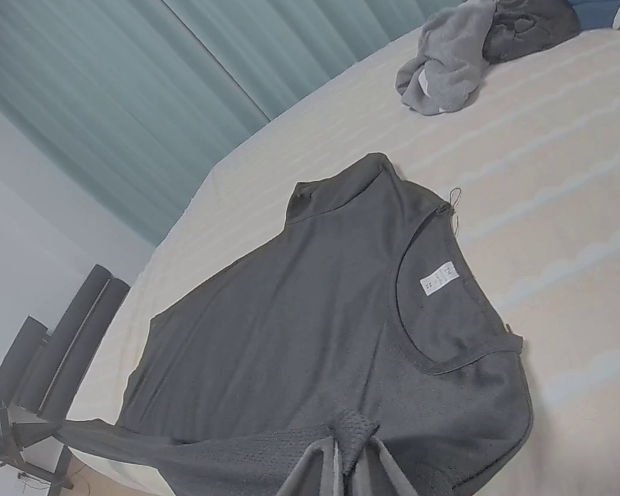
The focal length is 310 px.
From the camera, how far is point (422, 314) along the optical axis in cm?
23.2

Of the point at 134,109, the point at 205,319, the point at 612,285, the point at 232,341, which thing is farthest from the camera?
the point at 134,109

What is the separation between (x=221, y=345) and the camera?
1.287 feet

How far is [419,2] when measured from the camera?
1.181m

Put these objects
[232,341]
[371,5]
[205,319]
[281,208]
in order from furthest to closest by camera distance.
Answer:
[371,5] > [281,208] > [205,319] > [232,341]

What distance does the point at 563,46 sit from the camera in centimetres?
34.8

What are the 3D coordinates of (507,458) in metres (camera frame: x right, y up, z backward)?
(0.100, -0.106, -0.116)

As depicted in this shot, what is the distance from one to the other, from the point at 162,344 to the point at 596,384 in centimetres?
61.8

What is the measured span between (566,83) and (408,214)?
0.287 metres

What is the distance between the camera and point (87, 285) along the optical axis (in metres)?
2.061

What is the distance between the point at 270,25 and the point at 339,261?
151.2cm

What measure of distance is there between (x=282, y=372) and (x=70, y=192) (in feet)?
8.847

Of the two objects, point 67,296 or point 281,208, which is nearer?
point 281,208

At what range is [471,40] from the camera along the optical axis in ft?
1.298

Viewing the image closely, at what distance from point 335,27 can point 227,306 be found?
1460 mm

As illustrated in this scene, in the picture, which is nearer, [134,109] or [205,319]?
[205,319]

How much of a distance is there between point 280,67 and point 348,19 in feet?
1.375

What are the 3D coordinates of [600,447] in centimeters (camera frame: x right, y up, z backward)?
(14.6, -9.8, -9.4)

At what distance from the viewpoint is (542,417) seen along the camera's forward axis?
0.125 m

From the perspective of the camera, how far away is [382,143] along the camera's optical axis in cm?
48.8

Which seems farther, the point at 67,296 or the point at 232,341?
the point at 67,296

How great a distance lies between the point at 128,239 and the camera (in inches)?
95.18

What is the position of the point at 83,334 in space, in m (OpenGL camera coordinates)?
(-1.643, -0.579, -1.890)
